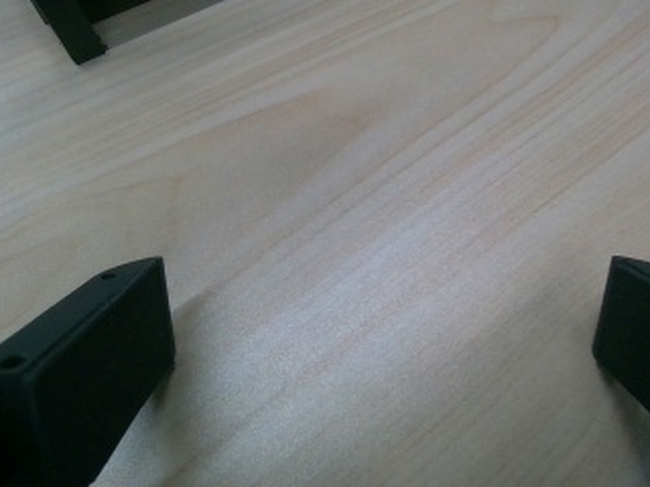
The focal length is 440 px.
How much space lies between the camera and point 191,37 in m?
0.211

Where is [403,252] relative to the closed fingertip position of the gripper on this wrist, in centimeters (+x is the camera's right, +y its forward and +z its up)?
(1.3, 3.5, 0.4)

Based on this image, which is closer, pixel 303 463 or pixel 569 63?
pixel 303 463

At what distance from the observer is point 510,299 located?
0.138 meters

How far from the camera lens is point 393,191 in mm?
161

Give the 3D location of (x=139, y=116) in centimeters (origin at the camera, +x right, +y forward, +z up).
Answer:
(-7.8, 18.7, 5.3)

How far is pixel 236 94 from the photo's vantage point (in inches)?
7.50

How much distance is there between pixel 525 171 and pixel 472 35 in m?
0.081

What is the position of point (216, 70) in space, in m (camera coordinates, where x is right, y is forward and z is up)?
(-0.049, 0.199, 0.078)

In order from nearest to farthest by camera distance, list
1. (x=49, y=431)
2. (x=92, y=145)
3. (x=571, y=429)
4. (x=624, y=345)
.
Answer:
(x=49, y=431) → (x=624, y=345) → (x=571, y=429) → (x=92, y=145)

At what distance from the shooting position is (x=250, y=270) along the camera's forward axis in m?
0.148

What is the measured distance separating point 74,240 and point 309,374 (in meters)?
0.097

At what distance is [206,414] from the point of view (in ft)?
0.414

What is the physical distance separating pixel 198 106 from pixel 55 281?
0.089 m

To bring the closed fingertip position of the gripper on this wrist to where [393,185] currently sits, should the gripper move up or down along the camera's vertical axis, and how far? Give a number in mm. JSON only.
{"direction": "up", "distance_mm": 29}

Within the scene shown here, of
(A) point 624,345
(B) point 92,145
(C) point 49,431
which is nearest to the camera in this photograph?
(C) point 49,431

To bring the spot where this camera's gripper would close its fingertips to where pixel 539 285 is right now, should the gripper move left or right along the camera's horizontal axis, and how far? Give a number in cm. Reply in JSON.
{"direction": "right", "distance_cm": 5.6}

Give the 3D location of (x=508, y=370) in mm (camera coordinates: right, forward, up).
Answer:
(54, 127, -37)

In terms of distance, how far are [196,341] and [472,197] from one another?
4.14 inches

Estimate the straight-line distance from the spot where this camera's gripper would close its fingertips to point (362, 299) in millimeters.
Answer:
30

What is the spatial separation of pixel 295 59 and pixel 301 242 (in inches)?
3.76

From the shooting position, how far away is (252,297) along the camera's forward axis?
0.143 metres

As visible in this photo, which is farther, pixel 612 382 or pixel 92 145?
pixel 92 145

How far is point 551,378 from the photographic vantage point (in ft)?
0.411

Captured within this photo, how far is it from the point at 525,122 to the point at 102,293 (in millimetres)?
164

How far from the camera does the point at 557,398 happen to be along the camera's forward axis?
0.402 feet
